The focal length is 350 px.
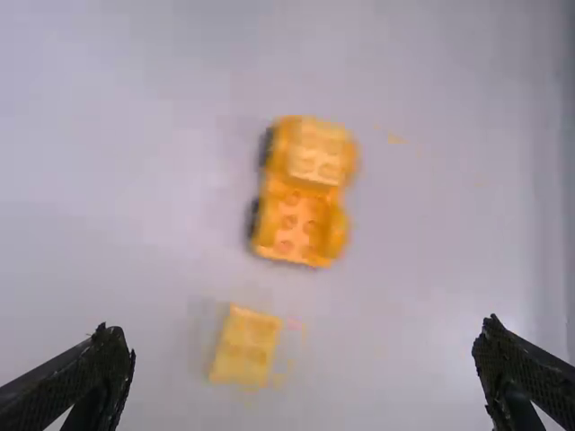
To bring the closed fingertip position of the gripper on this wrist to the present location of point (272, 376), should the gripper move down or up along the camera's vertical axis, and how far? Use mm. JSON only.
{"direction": "down", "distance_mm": 66}

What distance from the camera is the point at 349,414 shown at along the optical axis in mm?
229

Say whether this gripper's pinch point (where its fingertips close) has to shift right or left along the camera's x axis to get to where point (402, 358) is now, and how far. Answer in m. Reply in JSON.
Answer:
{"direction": "right", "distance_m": 0.076}

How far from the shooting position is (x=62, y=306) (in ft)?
0.653

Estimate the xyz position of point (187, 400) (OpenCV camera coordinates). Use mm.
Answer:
(-64, 108, 206)

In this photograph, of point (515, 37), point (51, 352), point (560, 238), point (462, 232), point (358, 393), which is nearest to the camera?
point (51, 352)

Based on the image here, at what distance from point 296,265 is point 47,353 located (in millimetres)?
153

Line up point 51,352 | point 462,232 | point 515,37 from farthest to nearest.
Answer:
point 515,37, point 462,232, point 51,352

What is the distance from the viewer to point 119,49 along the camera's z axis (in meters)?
0.238

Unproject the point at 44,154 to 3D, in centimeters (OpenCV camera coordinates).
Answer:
(-15.4, -3.9, 21.3)

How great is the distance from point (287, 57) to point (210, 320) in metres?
0.201

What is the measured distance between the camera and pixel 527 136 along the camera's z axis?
1.056 ft

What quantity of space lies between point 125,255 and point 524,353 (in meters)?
0.206

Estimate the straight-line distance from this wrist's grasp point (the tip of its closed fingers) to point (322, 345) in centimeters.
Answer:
14.8

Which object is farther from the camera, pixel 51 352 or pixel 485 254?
pixel 485 254

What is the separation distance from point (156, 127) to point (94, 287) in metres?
0.109

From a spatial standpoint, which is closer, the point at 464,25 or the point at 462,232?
the point at 462,232

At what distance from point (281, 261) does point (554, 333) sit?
23.7 cm

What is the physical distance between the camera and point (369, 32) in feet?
0.977

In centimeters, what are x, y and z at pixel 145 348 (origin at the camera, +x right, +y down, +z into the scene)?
(-8.8, 7.7, 20.6)

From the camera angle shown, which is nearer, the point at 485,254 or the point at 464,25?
the point at 485,254

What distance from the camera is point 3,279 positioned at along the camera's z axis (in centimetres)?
19.4

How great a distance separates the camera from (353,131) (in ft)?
0.897

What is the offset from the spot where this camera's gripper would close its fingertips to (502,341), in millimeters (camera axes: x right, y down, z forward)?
(49, -5, -12)

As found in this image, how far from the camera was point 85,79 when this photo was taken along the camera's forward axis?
0.749 feet

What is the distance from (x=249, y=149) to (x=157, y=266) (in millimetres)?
99

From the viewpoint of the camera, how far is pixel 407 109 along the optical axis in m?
0.291
